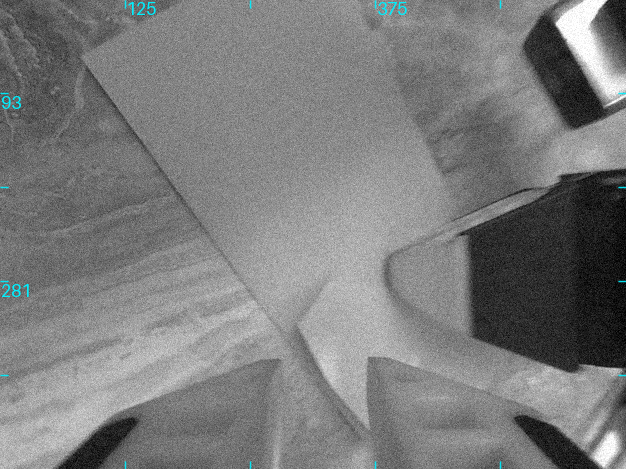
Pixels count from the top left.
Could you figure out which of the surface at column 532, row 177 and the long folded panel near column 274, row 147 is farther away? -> the surface at column 532, row 177
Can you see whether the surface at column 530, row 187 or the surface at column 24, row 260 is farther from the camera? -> the surface at column 530, row 187
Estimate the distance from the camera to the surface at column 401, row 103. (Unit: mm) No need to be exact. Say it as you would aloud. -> one hundred sixty-one millimetres
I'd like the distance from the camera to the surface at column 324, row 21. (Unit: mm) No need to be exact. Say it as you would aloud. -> one hundred forty-three millimetres
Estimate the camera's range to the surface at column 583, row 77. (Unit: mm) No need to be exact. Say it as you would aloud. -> one hundred thirty millimetres
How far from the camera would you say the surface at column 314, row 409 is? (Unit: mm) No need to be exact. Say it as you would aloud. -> one hundred forty-eight millimetres
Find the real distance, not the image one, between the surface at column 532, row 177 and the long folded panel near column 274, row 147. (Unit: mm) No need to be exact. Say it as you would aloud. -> one hundred forty-seven millimetres
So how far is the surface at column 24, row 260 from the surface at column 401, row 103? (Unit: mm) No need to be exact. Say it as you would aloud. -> one hundred forty-three millimetres
